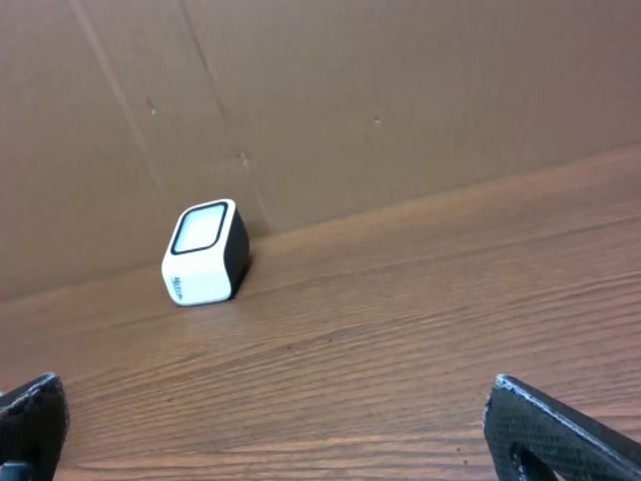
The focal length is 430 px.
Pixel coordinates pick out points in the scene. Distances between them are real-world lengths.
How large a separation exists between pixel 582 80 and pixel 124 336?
2.076 feet

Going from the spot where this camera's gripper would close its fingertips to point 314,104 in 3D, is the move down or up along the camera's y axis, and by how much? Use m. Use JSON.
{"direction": "up", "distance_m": 0.214}

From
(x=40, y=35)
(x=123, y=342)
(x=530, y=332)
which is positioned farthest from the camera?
(x=40, y=35)

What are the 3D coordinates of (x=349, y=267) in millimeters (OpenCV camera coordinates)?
(32, 32, 508)

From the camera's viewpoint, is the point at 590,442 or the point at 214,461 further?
the point at 214,461

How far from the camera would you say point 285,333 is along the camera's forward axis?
43.2 cm

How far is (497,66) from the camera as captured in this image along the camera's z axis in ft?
1.768

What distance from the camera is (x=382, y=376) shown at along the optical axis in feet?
1.140

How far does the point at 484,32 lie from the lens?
20.60 inches

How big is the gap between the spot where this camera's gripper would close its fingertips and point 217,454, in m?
0.268

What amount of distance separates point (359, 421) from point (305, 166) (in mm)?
384

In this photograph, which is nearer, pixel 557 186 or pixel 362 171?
pixel 557 186

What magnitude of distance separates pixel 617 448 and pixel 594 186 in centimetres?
51.9

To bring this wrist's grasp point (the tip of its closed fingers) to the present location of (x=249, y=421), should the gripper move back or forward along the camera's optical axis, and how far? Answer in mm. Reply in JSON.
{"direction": "forward", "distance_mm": 247}

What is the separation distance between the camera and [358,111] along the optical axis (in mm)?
575

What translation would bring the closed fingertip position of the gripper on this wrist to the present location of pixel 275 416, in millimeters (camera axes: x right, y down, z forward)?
(-25, 104, 245)

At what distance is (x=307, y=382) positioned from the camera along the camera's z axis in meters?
0.363

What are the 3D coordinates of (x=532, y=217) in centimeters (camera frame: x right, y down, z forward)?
(22.6, -2.5, 49.1)

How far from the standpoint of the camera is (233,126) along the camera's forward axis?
596mm

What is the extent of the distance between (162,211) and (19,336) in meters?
0.286

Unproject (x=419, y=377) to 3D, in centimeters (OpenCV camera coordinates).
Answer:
(7.4, 10.3, 33.6)

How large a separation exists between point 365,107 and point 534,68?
0.200 metres

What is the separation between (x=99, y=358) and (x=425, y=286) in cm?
37.9

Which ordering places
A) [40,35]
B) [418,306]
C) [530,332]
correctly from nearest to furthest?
[530,332] → [418,306] → [40,35]

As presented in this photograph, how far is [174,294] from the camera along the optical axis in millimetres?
531

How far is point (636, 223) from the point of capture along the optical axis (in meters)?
0.427
